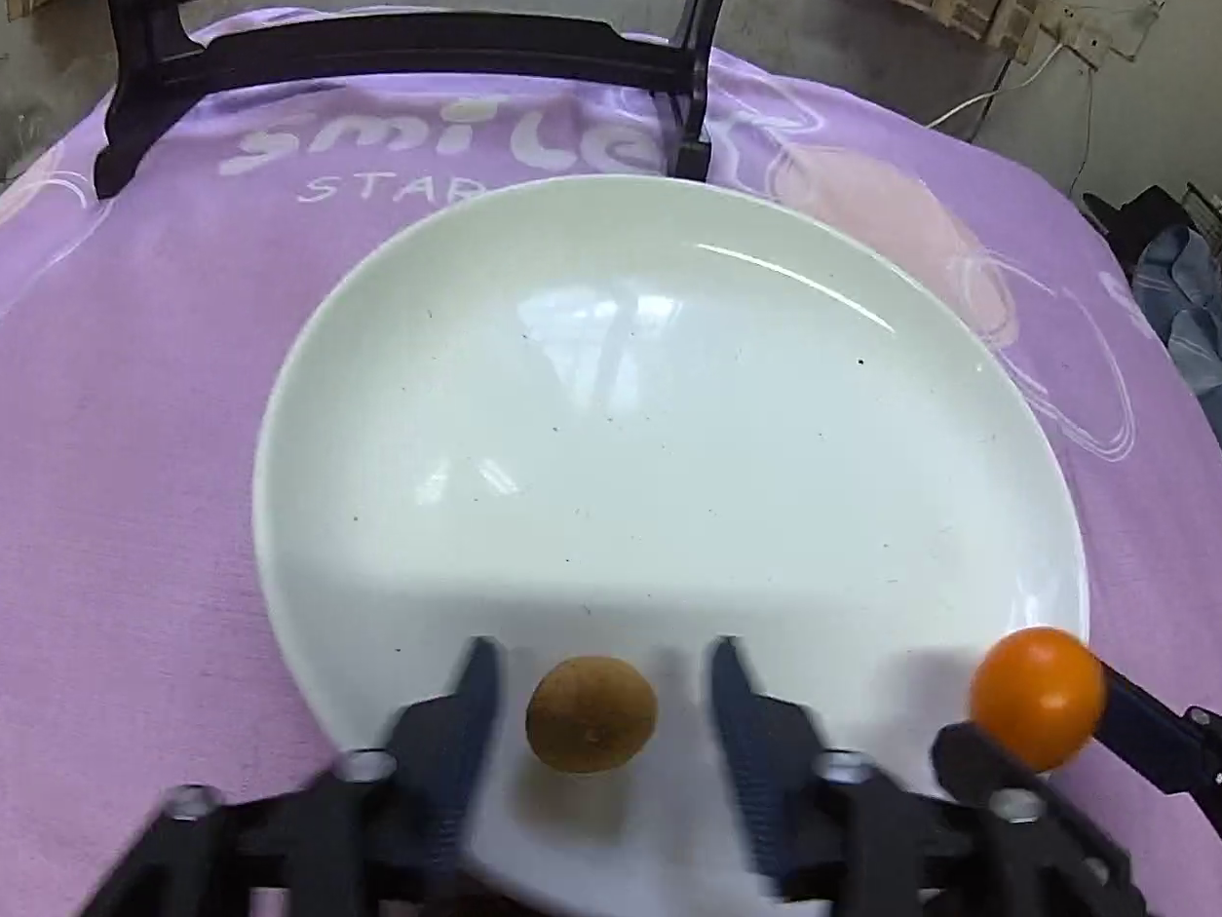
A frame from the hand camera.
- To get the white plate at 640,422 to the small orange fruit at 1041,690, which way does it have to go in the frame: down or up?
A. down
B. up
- A
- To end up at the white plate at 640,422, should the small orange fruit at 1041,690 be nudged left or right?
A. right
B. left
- B
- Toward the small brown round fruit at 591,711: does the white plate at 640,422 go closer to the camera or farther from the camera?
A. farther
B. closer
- B
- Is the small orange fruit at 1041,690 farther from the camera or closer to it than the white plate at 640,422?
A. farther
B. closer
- B
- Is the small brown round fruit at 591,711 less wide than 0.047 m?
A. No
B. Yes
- B
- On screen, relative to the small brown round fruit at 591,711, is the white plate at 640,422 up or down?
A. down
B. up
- B
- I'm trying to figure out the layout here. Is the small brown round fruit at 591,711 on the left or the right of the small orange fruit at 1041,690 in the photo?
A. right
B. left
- B
